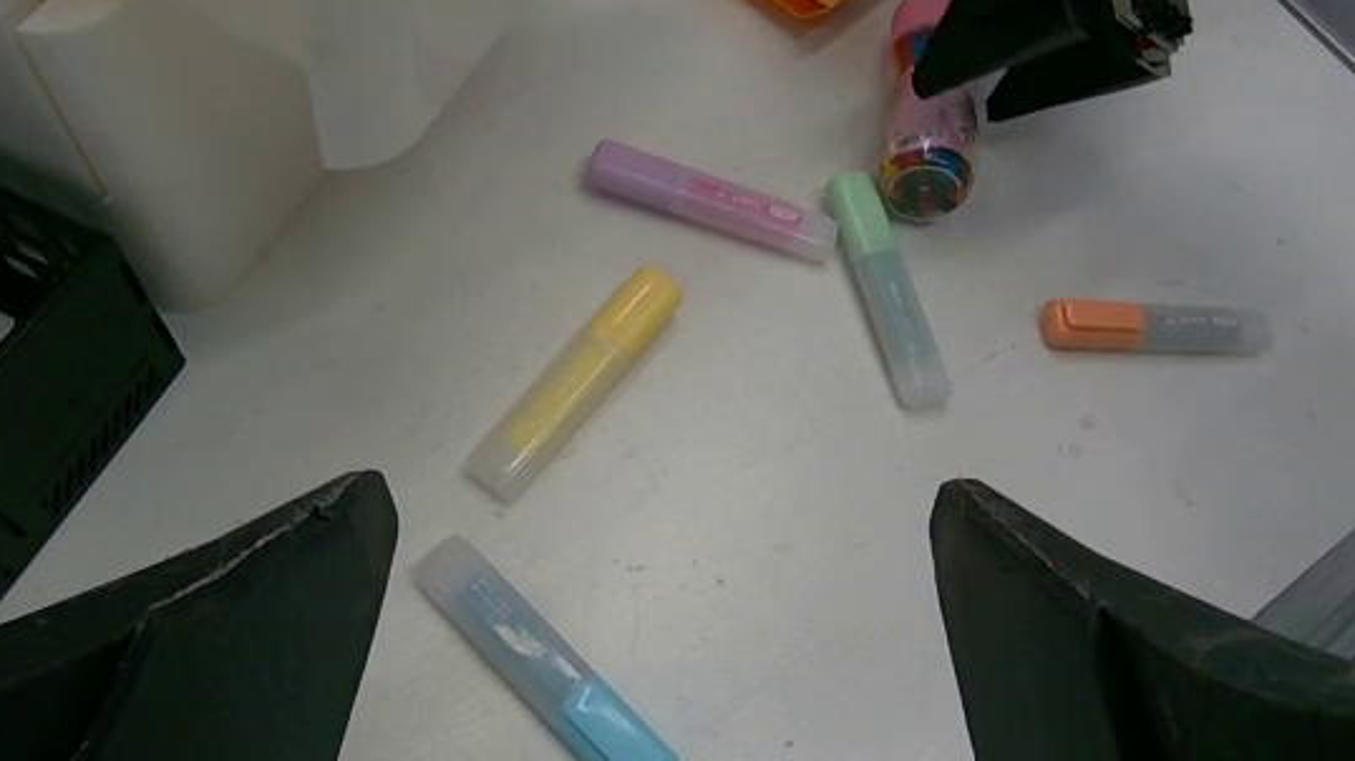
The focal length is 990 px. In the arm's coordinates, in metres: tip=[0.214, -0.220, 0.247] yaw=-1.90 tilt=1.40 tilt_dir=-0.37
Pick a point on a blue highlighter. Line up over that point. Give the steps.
Blue highlighter: pixel (537, 661)
Where the gripper would land: (545, 748)
Gap right in the picture ≈ -0.006 m
Gap up in the picture ≈ 0.027 m
Picture right, in the arm's axes = (cos(yaw), sin(yaw)) = (cos(-1.90), sin(-1.90)) = (-0.323, -0.946)
Picture up, in the arm's axes = (-sin(yaw), cos(yaw)) = (0.946, -0.323)
Move = gap right × picture right + gap up × picture up = -0.006 × (-0.323, -0.946) + 0.027 × (0.946, -0.323) = (0.027, -0.003) m
Target = tip + move = (0.214, -0.220) + (0.027, -0.003) = (0.241, -0.223) m
Length of the move = √(0.027² + (-0.003)²) = 0.027 m
Lined up before the move (within 0.02 m)? 0.027 ≥ 0.02, so no
